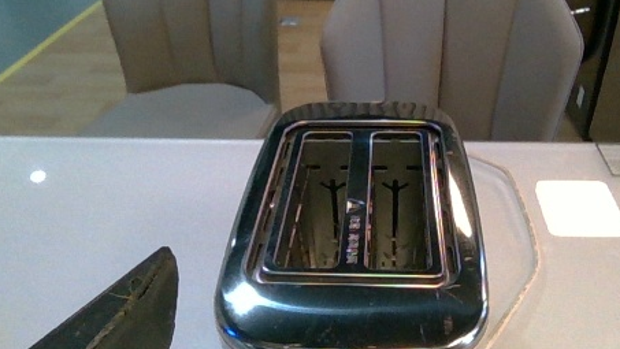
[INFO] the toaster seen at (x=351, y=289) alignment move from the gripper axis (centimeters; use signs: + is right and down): -1.1, 14.1
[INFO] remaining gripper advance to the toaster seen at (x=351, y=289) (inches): 5.5
